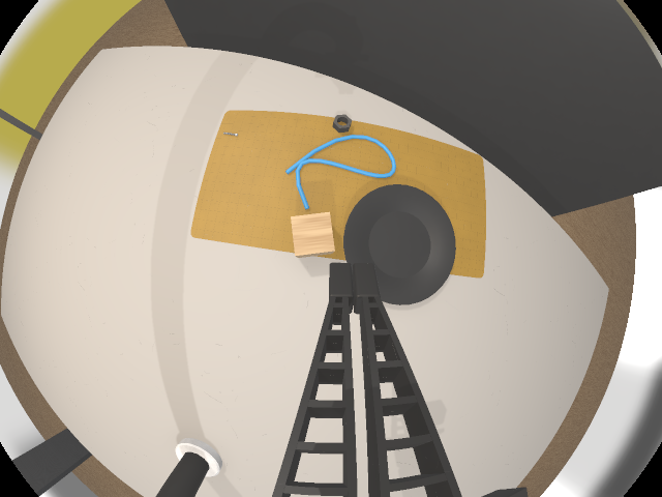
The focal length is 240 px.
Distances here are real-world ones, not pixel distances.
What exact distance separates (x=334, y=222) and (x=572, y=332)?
0.63m

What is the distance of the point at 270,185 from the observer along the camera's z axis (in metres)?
0.33

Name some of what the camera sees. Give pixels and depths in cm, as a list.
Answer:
- nut (341, 120): 33.9 cm
- cube (312, 235): 27.6 cm
- plate (401, 242): 32.5 cm

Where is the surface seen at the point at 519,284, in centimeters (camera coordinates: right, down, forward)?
(34.6, 6.5, 33.8)

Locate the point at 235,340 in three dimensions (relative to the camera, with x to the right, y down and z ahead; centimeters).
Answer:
(-13.6, 13.0, 30.3)

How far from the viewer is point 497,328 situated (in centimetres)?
32.8

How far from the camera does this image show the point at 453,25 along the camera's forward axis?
34.4cm

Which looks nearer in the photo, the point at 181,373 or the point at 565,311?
the point at 181,373

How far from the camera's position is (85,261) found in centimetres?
29.1

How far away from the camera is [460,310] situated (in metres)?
0.33

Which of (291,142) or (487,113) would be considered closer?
(291,142)

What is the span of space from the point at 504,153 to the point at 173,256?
1003 mm

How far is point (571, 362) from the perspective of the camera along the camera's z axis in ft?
1.10

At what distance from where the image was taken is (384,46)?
51.3 centimetres

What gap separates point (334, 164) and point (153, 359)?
0.43 m

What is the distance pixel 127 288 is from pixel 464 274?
0.55 metres

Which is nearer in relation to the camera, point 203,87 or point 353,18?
point 203,87

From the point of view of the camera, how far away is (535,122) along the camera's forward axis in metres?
0.46
